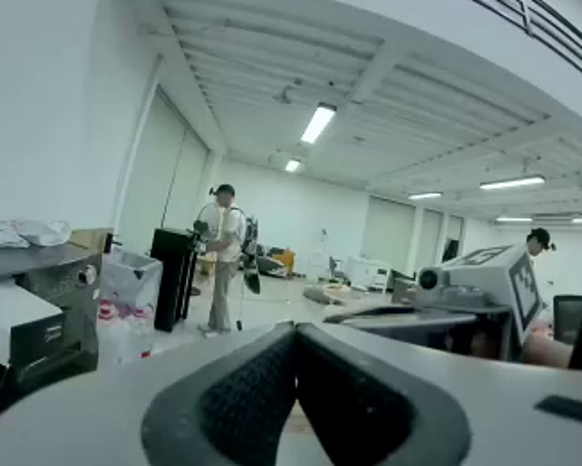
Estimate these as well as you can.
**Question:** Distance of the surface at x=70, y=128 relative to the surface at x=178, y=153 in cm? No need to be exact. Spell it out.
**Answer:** Two hundred sixty-seven centimetres.

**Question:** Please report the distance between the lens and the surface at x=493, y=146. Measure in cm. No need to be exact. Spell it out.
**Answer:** Three hundred one centimetres.

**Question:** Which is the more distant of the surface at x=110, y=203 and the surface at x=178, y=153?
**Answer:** The surface at x=178, y=153.

